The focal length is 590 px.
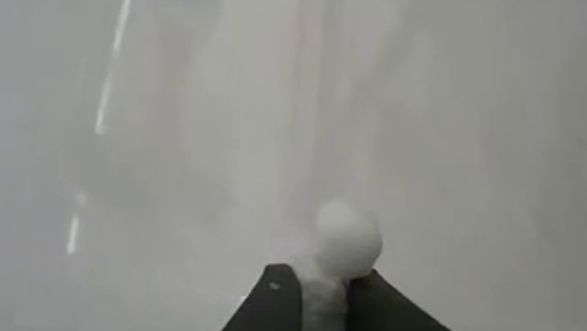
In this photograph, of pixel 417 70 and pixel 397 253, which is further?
pixel 417 70

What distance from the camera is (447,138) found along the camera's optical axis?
0.33 metres

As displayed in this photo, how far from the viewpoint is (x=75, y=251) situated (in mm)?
261

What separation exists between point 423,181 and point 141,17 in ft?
0.56

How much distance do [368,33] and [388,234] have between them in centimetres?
11.8

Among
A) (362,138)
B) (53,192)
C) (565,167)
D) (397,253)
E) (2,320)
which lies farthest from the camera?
(565,167)

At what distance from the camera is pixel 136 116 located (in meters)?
0.29

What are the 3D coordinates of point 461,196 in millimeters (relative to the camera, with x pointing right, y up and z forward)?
(88, -17, 316)

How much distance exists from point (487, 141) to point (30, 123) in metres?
0.24

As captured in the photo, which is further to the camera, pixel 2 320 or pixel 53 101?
pixel 53 101

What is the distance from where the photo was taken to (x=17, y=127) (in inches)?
10.85

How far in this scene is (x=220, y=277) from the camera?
0.27m

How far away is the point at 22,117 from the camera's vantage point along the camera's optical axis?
0.913 feet

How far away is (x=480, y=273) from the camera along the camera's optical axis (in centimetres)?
30.1

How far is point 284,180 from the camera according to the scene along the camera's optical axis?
0.972 ft

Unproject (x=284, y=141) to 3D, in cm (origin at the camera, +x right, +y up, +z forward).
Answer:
(-0.5, 1.2, 30.4)

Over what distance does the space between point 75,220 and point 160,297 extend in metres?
0.05
